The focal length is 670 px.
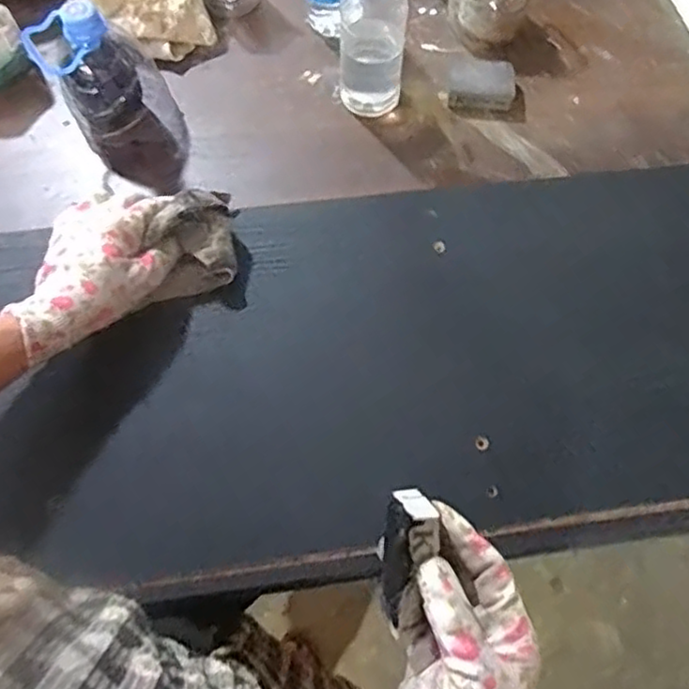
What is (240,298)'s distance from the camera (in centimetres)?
52.8

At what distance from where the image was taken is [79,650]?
294 mm

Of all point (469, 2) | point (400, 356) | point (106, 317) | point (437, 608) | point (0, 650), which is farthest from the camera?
point (469, 2)

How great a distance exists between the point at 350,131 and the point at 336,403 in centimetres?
30.2

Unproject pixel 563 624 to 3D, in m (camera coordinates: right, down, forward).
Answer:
(0.387, 0.466, 1.273)

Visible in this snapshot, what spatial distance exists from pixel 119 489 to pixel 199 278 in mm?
158

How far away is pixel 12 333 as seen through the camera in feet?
1.450

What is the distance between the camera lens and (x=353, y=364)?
0.529 metres

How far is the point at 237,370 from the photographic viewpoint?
52.0cm

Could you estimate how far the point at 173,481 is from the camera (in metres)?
0.496

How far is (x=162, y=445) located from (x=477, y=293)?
263 millimetres

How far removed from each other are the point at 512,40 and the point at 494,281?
0.330 meters

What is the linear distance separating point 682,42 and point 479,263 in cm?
42.5

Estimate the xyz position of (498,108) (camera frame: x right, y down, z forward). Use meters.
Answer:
(0.165, -0.254, 0.666)

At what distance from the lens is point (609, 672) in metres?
1.265

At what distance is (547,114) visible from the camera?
0.676 metres

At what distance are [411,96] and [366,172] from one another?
11.7 cm

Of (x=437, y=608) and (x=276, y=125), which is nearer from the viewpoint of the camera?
(x=437, y=608)

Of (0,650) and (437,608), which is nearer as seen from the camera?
(0,650)

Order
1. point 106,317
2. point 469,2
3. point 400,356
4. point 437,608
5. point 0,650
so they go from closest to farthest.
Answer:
point 0,650 < point 437,608 < point 106,317 < point 400,356 < point 469,2

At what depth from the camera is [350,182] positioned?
0.638 meters

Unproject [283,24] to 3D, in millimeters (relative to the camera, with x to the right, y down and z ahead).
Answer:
(-71, -378, 725)

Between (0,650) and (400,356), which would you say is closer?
(0,650)
